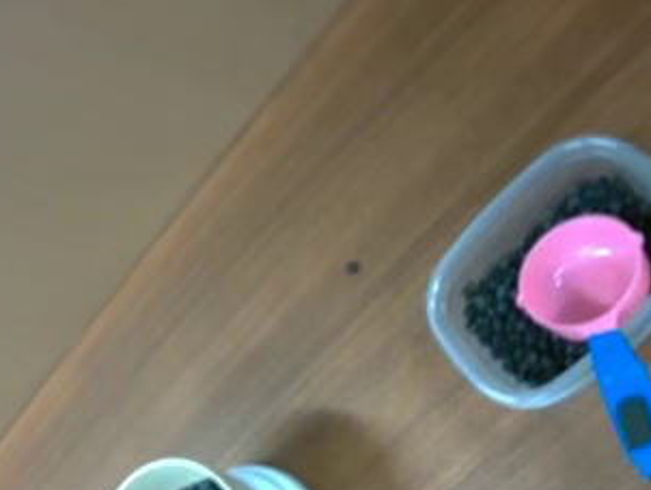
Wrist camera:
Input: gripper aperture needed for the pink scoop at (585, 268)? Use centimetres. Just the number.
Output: 7.5
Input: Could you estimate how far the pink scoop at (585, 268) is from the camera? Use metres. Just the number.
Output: 0.432
